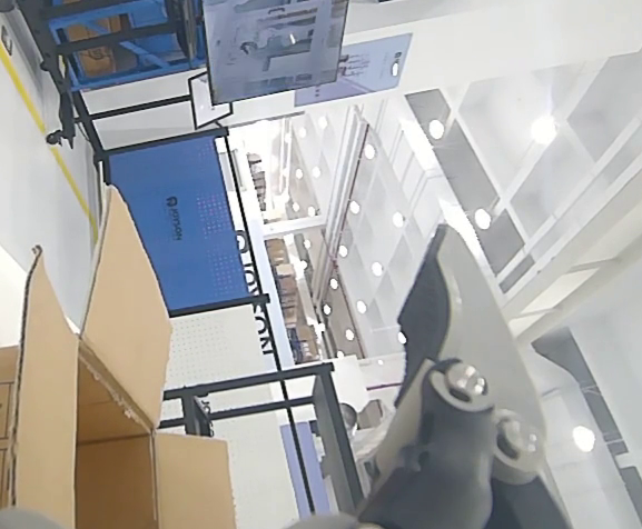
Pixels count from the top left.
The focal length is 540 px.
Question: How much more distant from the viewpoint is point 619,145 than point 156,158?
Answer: Point 619,145 is farther by 0.64 metres.

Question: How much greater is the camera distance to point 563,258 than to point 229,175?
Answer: Looks like 1.08 metres.

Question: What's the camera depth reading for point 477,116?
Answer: Approximately 5.38 metres.

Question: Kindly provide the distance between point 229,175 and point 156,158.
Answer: roughly 0.61 metres

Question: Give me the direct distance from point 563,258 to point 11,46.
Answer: I'd say 4.65 metres.

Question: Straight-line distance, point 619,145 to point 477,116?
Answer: About 1.17 metres, straight-line.

